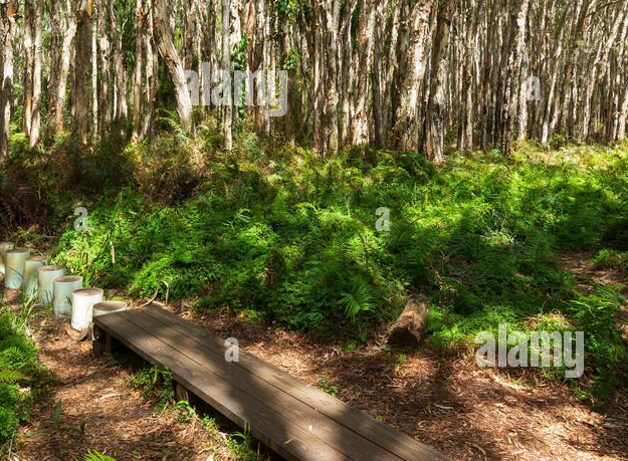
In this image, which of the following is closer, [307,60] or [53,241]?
[53,241]

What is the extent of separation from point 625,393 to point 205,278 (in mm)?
4005

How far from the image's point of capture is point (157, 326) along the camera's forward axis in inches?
205

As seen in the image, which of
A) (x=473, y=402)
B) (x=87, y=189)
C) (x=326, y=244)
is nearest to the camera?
(x=473, y=402)

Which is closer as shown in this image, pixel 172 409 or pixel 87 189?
pixel 172 409

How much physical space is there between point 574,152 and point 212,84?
13.2m

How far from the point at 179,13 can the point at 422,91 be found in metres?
14.5

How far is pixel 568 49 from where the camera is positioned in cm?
2666

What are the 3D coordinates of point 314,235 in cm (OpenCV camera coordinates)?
(-5, 2, 742)

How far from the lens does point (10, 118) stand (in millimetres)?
25964

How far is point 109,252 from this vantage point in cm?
740

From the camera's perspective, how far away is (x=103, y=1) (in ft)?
59.5

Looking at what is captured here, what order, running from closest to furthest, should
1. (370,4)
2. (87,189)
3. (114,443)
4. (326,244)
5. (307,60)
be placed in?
(114,443) < (326,244) < (87,189) < (370,4) < (307,60)

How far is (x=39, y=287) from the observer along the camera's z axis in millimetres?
6224

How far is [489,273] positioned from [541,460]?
3.02 m

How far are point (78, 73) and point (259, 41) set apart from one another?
182 inches

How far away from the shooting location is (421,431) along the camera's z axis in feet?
14.5

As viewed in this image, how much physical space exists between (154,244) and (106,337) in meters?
2.26

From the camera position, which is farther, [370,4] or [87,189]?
[370,4]

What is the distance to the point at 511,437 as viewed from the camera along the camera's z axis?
4418 millimetres

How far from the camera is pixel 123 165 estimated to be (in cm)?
986

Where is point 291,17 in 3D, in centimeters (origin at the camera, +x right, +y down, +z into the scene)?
(-89, -823, 2185)

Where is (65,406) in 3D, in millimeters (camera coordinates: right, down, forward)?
(-1905, 1313, 4519)
